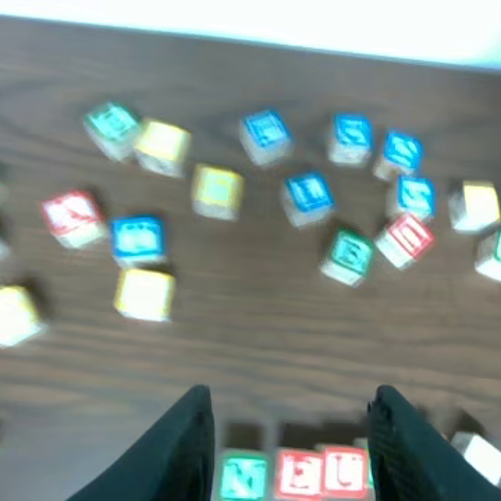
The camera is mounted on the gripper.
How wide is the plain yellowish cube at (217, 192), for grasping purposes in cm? Roughly 3.7 cm.
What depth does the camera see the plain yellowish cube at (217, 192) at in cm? Roughly 36.0 cm.
